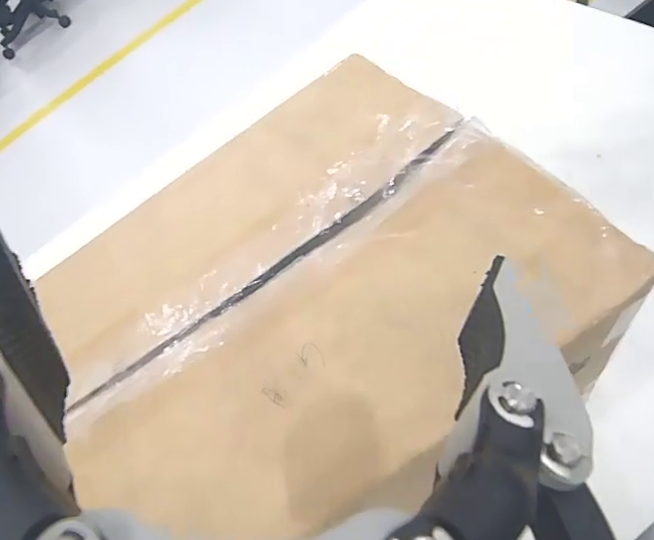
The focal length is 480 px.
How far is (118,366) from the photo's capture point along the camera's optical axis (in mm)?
266

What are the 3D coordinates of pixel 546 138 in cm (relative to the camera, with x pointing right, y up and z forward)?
(20.4, 12.4, 47.2)

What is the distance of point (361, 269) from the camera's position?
0.256 m

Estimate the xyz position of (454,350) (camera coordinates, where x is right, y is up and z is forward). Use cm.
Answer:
(5.6, -3.6, 22.6)

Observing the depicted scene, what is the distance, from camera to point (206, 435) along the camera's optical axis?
23.3 cm

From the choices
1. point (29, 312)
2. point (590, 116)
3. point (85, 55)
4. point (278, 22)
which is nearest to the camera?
point (29, 312)

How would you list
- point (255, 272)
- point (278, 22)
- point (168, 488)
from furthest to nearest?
point (278, 22) → point (255, 272) → point (168, 488)

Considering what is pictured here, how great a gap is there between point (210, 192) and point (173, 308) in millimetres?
86

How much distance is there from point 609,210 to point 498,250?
235 mm

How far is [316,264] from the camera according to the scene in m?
0.264

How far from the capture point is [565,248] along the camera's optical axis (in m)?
0.238

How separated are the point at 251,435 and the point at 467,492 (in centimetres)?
16.7

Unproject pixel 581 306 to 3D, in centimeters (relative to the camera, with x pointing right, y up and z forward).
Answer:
(10.8, -1.5, 22.3)

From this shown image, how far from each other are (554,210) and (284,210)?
141 millimetres

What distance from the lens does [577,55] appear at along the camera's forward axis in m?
0.512

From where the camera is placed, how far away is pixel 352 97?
32.1 centimetres

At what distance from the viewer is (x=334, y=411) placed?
22.5 centimetres

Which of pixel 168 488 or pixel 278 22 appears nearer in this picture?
pixel 168 488

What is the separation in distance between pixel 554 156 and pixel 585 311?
0.284 metres

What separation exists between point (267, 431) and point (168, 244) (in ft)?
0.462

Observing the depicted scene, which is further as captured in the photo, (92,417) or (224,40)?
(224,40)

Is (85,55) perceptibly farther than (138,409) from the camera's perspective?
Yes

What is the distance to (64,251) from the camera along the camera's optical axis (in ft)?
1.896
